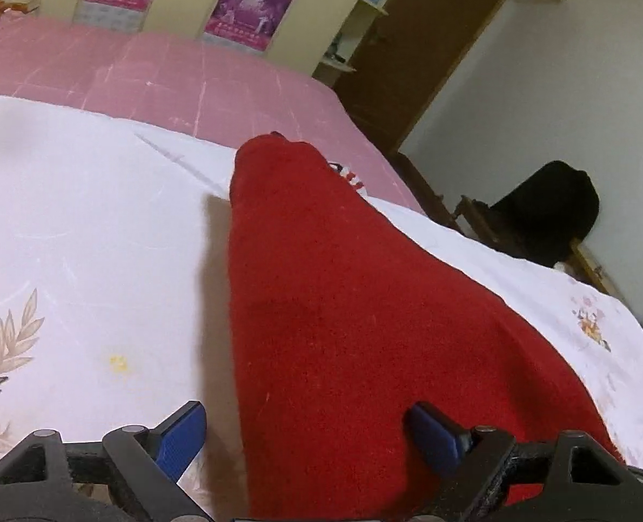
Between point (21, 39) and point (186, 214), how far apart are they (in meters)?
1.419

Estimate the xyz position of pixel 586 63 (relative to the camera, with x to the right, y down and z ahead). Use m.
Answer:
(1.694, -1.331, 1.967)

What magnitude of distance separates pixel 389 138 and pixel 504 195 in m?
1.141

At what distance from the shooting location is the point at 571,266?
1.924m

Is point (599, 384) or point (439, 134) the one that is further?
point (439, 134)

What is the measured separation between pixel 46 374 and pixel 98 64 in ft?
3.948

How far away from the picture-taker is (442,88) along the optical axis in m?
3.041

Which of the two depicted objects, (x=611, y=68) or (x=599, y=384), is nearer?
(x=599, y=384)

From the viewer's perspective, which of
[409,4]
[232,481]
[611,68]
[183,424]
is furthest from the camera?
[409,4]

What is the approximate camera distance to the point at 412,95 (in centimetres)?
300.2

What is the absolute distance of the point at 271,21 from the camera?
6.502ft

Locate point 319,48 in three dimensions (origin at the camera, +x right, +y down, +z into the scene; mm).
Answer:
(-4, -1268, 2172)

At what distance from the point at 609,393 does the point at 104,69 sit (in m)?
1.274

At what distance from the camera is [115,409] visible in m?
0.144

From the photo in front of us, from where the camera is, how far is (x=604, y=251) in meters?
1.856

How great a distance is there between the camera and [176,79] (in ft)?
3.284

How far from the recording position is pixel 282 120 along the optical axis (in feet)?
3.647

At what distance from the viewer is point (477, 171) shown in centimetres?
272.1

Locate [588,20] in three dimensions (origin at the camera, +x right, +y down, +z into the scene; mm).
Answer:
(1775, -1682, 1910)

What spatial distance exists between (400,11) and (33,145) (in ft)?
9.495

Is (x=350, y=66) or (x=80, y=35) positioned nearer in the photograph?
(x=80, y=35)

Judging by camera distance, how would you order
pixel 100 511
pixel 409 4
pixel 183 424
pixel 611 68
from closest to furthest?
pixel 100 511 → pixel 183 424 → pixel 611 68 → pixel 409 4

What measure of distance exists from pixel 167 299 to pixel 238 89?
3.636 ft
